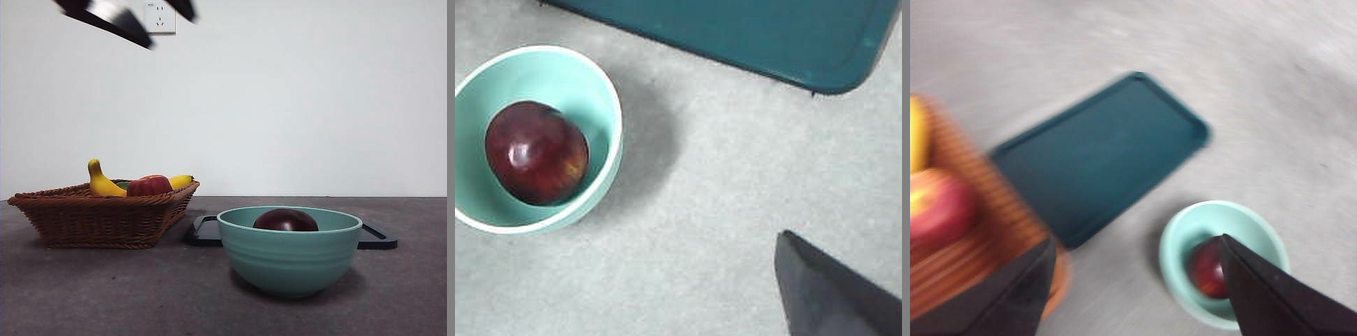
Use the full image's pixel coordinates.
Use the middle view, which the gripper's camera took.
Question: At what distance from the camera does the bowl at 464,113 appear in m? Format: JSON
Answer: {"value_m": 0.389}

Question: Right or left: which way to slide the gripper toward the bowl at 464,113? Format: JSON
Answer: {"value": "left"}

